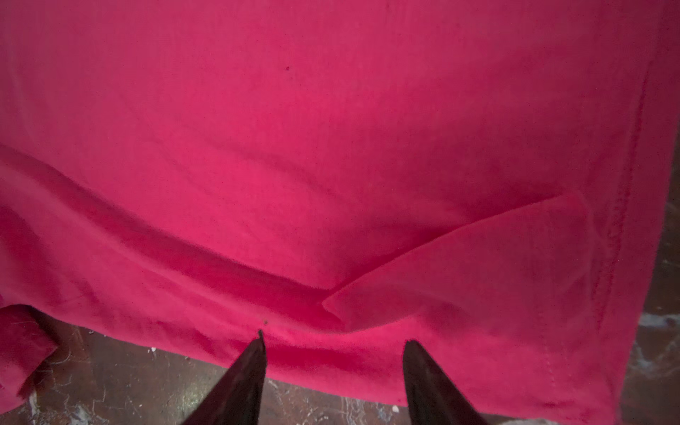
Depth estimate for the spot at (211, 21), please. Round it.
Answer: The camera is 14 cm from the spot at (211, 21).
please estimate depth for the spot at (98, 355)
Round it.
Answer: It's 18 cm away.
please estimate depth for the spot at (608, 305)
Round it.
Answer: 11 cm from the camera.
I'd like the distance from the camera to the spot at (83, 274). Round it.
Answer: Maybe 18 cm.
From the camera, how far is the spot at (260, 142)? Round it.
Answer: The camera is 14 cm from the spot at (260, 142).
